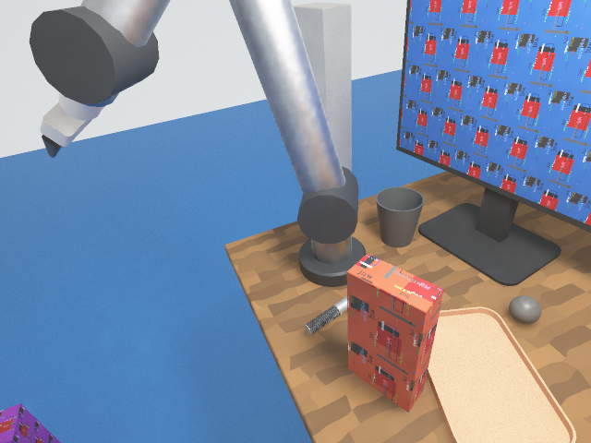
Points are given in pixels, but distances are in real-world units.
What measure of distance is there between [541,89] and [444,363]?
42.6cm

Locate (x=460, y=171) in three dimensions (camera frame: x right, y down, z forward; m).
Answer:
(0.326, -0.100, 0.707)

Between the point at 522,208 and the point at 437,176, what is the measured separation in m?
0.218

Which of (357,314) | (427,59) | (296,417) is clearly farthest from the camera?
(296,417)

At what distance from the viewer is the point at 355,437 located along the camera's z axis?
0.446 meters

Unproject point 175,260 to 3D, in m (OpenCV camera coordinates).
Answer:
(-0.757, 0.248, 2.261)

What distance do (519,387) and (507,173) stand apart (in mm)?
347

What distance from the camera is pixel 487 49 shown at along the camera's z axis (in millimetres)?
576

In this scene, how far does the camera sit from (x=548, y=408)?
45.0 centimetres

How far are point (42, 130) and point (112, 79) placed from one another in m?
0.201

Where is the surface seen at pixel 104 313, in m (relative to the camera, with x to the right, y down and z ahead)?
(-1.040, 0.501, 1.948)

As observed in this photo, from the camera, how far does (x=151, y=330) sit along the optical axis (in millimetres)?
1818

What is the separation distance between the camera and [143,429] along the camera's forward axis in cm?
141.5

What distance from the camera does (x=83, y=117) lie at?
1.727 feet

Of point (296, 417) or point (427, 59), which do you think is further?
point (296, 417)

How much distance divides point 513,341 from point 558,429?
0.392 ft

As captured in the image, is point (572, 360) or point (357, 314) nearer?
point (357, 314)

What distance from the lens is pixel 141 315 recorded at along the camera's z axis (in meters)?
1.911

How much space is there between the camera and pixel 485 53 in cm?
58.0

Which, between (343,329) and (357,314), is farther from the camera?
(343,329)

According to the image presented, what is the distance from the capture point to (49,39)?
391mm

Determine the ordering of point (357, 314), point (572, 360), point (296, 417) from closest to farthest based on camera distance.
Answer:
point (357, 314) → point (572, 360) → point (296, 417)

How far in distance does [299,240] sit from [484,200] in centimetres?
37.8
